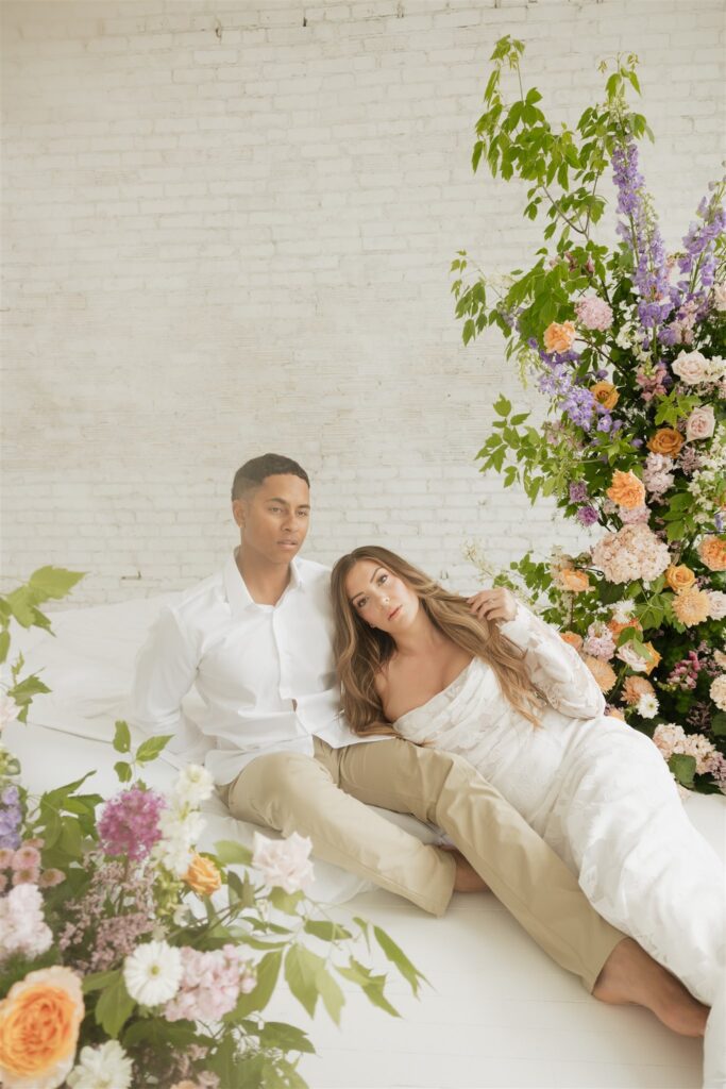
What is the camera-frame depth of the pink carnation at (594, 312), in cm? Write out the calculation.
Opposite edges: (576, 312), (612, 312)
Real span parallel to the image plane ≈ 10.0 cm
Apparent span = 612 - 576 = 36 px
Focal length ≈ 880 px
Depth = focal length · real span / apparent span = 880 · 10.0 / 36 = 244.4 cm
